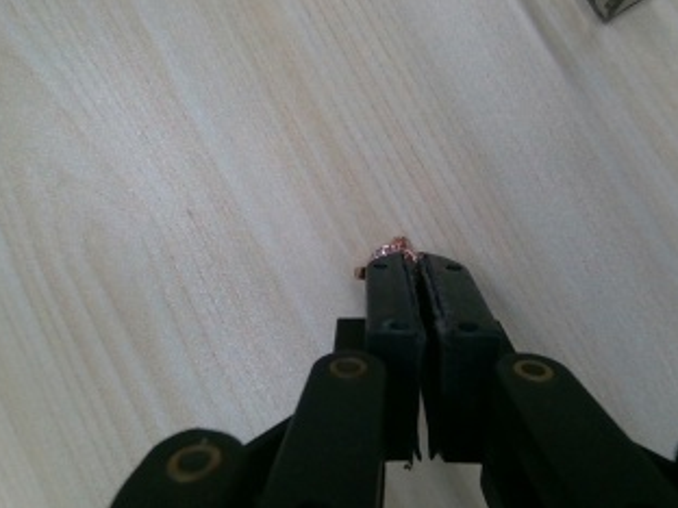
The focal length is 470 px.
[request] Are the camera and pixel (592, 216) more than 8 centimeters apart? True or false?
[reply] True
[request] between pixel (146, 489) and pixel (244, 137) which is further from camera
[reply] Comparing pixel (244, 137) and pixel (146, 489), the more distant object is pixel (244, 137).
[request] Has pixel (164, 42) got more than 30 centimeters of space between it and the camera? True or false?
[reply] False
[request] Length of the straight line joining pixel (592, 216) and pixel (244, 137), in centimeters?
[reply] The Euclidean distance from pixel (592, 216) to pixel (244, 137) measures 8.6 centimeters.
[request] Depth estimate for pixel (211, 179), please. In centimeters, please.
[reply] The range from the camera to pixel (211, 179) is 11.8 centimeters.
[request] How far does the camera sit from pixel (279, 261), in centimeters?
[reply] Seen from the camera, pixel (279, 261) lies at a depth of 11.6 centimeters.
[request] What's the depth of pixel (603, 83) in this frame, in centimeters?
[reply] Judging by eye, pixel (603, 83) is 10.9 centimeters from the camera.
